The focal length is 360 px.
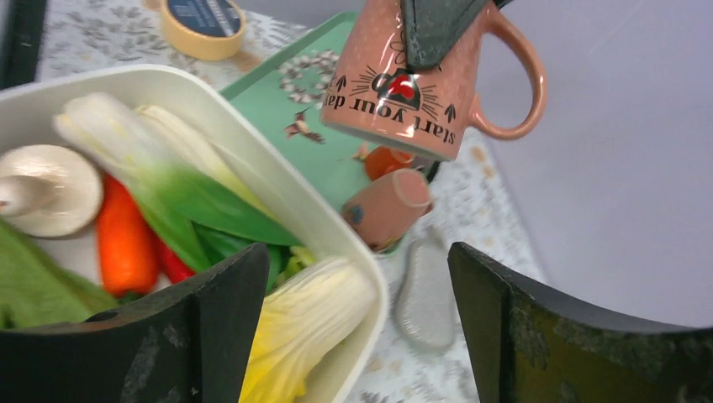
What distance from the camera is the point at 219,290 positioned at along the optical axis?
100 mm

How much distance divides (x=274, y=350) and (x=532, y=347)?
0.236 meters

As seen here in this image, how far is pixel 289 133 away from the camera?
50.2cm

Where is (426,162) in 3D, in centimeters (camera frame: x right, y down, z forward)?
(10.1, -6.5, 55.0)

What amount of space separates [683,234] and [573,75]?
297 millimetres

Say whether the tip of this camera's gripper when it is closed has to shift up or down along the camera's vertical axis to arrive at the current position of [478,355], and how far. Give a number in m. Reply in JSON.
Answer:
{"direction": "down", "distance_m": 0.029}

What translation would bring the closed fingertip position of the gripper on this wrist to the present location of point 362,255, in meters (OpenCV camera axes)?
(0.004, 0.033, 0.226)

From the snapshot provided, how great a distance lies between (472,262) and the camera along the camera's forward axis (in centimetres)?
12.1

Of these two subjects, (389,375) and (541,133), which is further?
(541,133)

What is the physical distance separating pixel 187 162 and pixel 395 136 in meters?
0.260

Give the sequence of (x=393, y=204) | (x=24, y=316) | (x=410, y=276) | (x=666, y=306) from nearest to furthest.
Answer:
(x=24, y=316) < (x=393, y=204) < (x=410, y=276) < (x=666, y=306)

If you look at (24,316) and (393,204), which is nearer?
(24,316)

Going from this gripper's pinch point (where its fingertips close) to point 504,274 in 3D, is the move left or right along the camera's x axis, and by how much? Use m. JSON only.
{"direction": "right", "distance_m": 0.042}

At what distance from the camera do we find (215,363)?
0.098 m

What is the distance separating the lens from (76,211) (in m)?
0.306

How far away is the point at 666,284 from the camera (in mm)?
506

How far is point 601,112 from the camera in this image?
0.573 meters

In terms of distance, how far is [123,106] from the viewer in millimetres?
329

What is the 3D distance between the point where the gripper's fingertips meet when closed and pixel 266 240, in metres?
0.177

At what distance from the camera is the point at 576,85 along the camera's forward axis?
1.989 ft

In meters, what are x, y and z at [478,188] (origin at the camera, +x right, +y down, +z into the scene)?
(0.216, -0.031, 0.662)

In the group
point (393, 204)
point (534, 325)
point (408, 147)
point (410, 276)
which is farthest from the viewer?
point (410, 276)

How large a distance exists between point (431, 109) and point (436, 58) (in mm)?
20

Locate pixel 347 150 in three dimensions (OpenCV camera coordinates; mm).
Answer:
(-18, -81, 539)

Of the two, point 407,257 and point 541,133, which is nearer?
point 407,257

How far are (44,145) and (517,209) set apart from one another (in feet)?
2.259

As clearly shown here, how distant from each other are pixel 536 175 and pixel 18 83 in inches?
29.13
